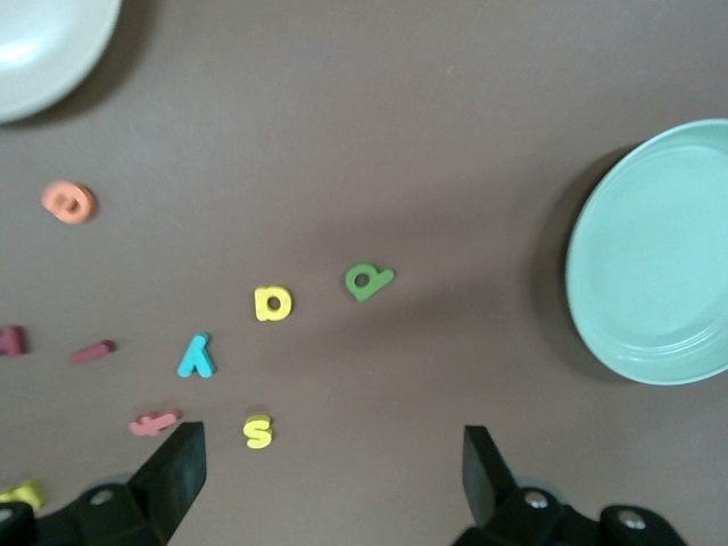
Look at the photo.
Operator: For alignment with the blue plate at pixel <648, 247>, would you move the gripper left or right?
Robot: Right!
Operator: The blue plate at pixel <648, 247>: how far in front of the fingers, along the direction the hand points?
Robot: 18.0 centimetres in the pointing direction.
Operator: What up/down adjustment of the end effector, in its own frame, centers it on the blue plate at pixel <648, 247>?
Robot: The gripper should go 6.0 centimetres up.
